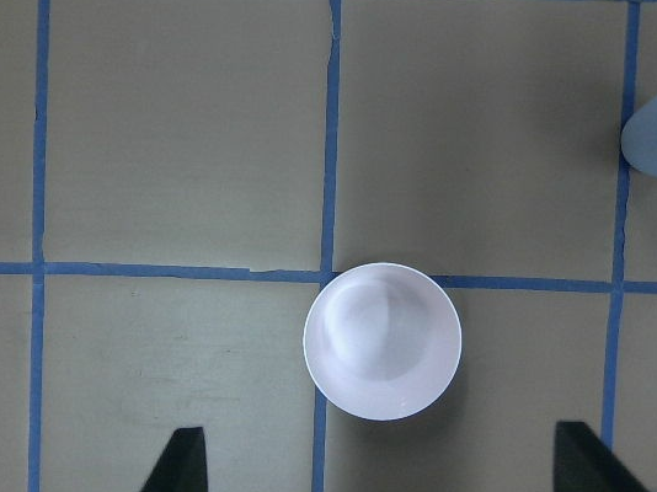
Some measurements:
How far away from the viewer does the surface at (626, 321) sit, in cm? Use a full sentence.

The estimated depth of the surface at (626, 321) from the camera is 46.9 centimetres.

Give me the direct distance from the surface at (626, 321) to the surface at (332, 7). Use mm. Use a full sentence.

The real-world distance between the surface at (626, 321) and the surface at (332, 7) is approximately 353 millimetres.

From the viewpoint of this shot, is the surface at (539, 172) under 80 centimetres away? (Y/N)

Y

